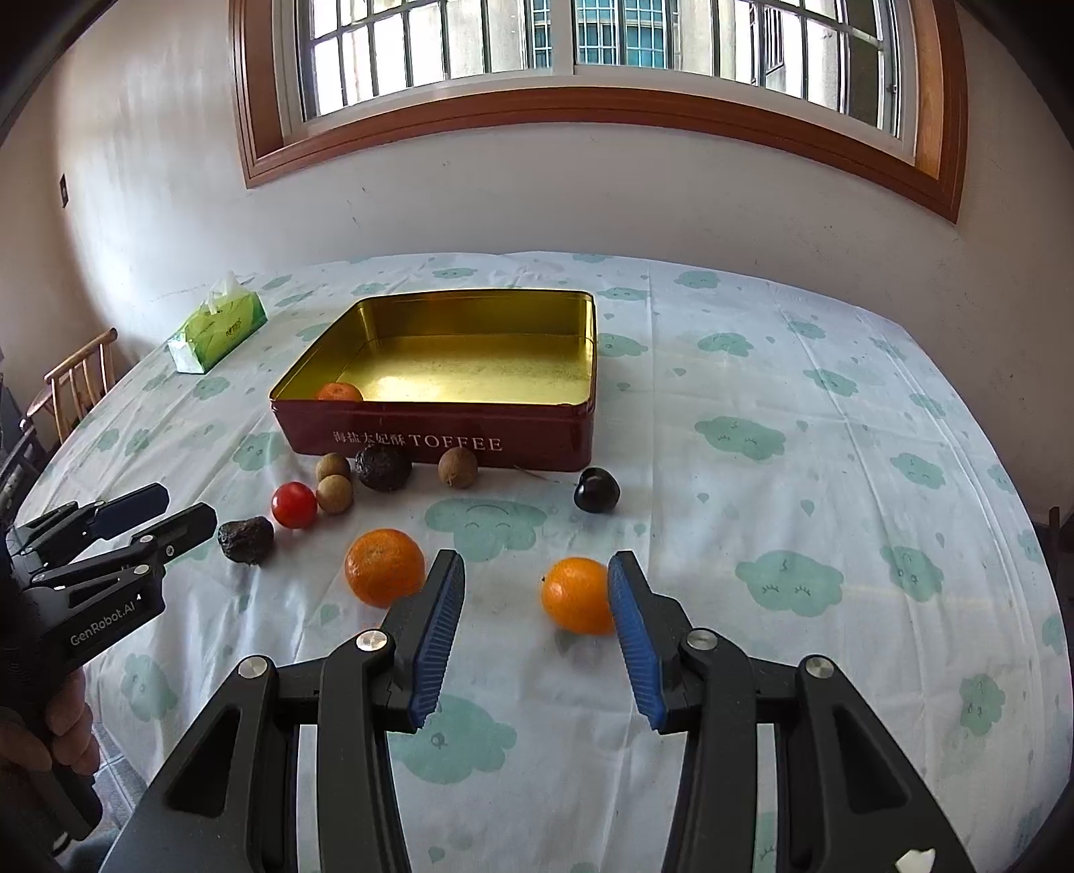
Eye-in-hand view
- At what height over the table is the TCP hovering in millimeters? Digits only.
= 77
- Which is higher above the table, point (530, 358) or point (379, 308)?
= point (379, 308)
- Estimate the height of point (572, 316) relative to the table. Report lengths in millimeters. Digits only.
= 23
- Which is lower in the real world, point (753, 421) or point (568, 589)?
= point (753, 421)
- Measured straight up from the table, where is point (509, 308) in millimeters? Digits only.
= 29
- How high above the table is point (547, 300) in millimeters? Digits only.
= 39
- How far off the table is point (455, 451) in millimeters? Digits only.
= 22
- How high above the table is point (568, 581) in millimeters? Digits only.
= 29
